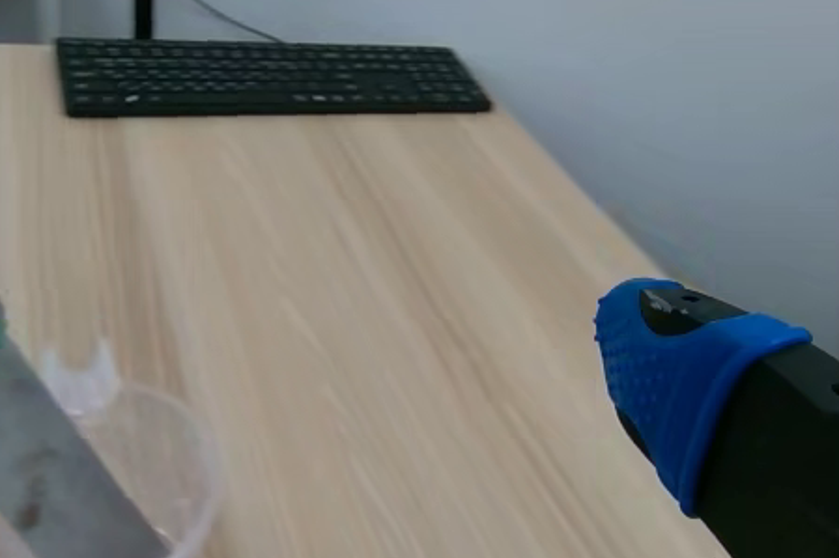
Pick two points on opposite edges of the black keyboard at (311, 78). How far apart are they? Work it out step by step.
Actual size ≈ 40.3 cm
Opposite edges: (60, 78), (471, 78)
Size in the image = 471 - 60 = 411 px
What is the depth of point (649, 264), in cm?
60.2
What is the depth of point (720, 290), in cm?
87.0
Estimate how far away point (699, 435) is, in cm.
9.1
